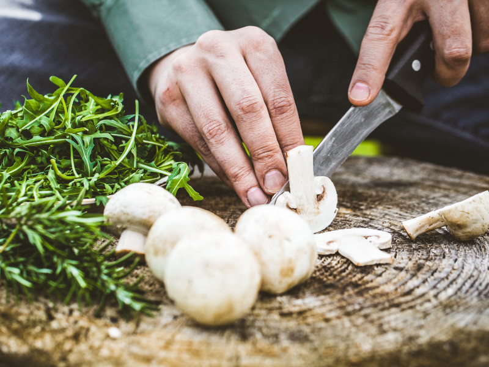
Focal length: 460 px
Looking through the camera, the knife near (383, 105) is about thirty-two centimetres away.
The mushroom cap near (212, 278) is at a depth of twenty centimetres.
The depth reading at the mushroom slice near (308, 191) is twenty-nine centimetres.
